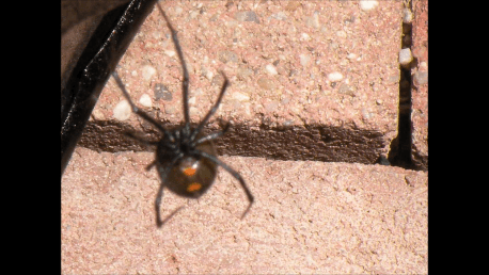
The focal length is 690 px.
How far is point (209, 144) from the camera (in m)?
0.110
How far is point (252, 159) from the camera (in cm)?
11.1
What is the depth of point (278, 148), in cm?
10.9
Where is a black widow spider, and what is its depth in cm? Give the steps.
Position in the image: (185, 146)
Opposite edges: (157, 3), (195, 197)
Apparent size = sqrt((195 - 157)**2 + (197 - 3)**2) = 198 px
True size ~ 3.2 cm
Distance from the camera = focal length * true size / apparent size = 690 * 3.2 / 198 = 11.2 cm
